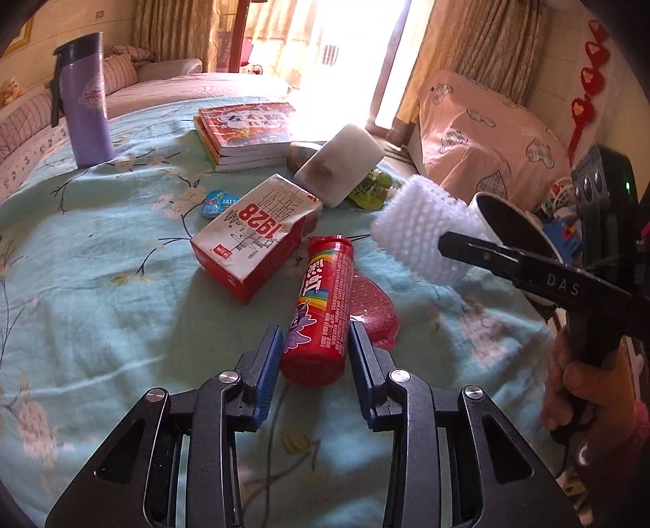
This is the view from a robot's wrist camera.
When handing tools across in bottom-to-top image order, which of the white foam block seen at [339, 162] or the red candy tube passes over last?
the white foam block
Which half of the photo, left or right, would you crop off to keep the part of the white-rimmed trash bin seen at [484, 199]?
left
